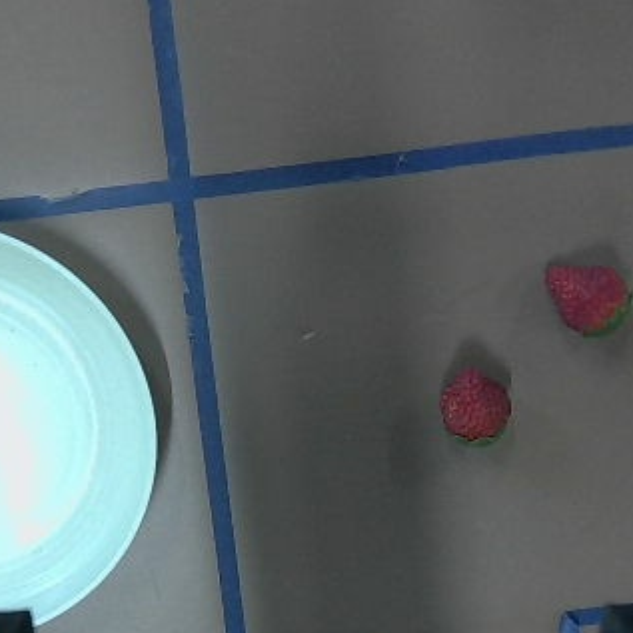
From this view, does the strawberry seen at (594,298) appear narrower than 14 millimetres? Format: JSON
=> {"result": false}
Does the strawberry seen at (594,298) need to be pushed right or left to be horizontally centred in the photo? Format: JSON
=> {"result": "left"}
